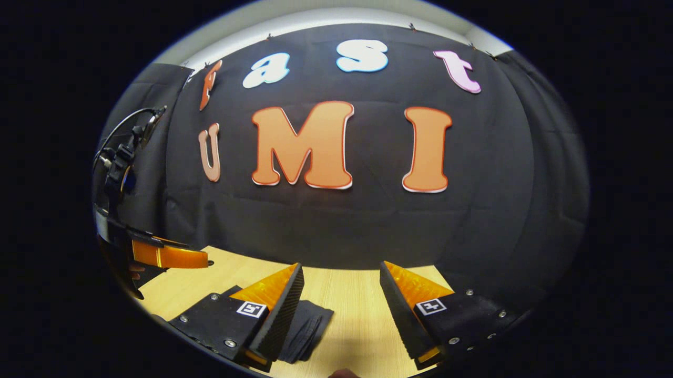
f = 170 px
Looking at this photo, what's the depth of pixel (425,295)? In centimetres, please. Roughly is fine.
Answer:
8
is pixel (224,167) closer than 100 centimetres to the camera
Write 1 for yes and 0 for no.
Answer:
1
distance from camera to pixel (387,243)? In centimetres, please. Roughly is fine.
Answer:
56
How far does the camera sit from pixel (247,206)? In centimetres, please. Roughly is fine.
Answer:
58
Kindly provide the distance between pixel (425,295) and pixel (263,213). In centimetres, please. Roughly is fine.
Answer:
60
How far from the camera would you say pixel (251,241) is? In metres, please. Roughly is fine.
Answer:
0.64
